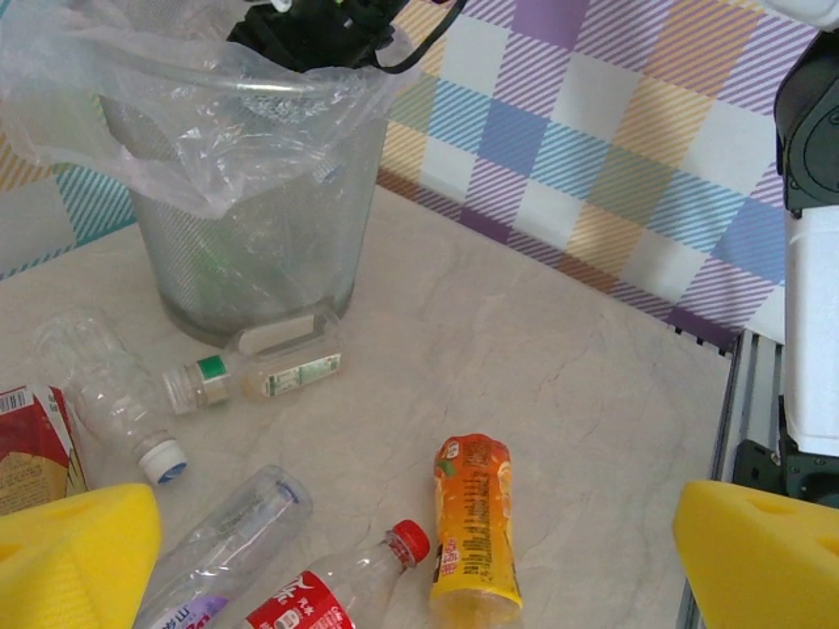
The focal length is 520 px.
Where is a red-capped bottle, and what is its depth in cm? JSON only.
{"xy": [342, 582], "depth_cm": 32.5}
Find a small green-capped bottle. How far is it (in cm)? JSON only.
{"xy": [256, 380], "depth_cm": 46.0}
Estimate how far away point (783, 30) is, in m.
0.520
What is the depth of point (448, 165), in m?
0.810
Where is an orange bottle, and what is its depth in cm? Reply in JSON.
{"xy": [472, 526], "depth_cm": 36.3}
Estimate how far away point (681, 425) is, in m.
0.546
